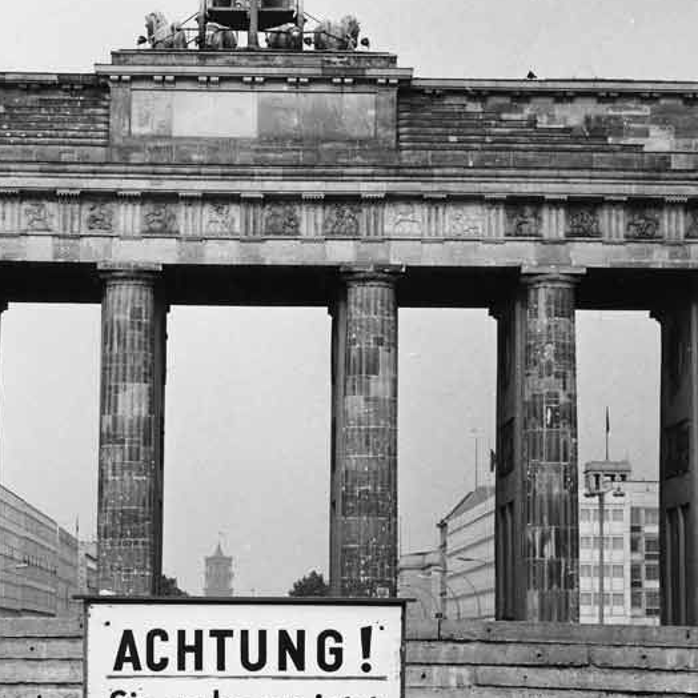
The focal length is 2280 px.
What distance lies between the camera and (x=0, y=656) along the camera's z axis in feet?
127

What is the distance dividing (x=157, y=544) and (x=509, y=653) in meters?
29.0

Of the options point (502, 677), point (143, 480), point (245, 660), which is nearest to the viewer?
point (245, 660)

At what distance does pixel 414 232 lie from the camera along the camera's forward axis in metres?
66.1

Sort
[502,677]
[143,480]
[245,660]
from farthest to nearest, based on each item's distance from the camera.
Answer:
1. [143,480]
2. [502,677]
3. [245,660]

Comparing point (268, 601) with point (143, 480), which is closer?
point (268, 601)

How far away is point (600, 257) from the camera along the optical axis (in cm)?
6620

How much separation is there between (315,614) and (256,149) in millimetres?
49356

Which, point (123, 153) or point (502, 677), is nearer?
point (502, 677)

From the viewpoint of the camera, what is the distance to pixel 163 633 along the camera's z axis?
17.2 m

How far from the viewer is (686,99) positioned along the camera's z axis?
67.3 m

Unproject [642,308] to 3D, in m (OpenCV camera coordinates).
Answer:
(9.45, -1.31, 74.00)

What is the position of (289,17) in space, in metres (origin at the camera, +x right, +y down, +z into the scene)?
(-1.80, -10.07, 69.39)

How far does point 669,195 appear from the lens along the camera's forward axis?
66.0 m

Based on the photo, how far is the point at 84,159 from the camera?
65.7 metres

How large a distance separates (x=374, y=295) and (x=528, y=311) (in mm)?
4453

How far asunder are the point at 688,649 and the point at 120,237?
30.8 m

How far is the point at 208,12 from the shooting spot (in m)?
69.5

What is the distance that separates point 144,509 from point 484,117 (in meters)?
15.1

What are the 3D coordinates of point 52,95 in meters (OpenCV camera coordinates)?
(-8.65, -7.41, 66.38)

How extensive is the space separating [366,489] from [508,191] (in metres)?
9.50

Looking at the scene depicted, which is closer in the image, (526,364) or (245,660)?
(245,660)

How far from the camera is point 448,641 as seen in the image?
39906 millimetres
